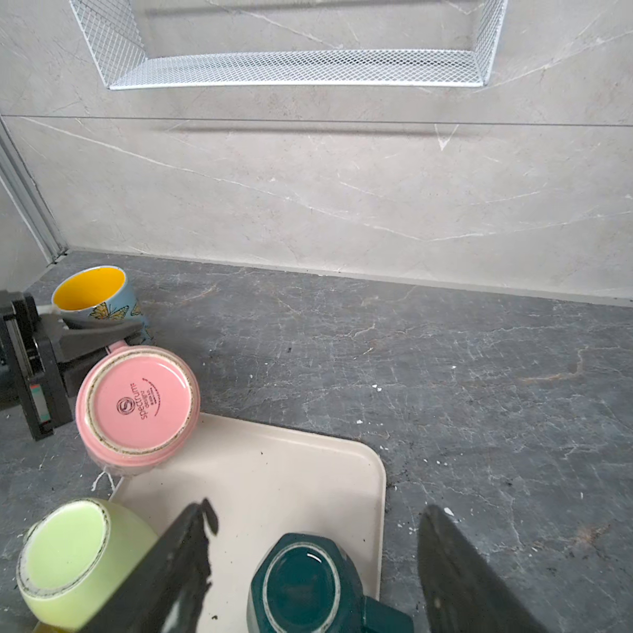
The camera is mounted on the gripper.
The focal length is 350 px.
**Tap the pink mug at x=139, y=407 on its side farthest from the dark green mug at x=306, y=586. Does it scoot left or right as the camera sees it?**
Right

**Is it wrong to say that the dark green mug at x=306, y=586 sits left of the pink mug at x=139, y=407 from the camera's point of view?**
Yes

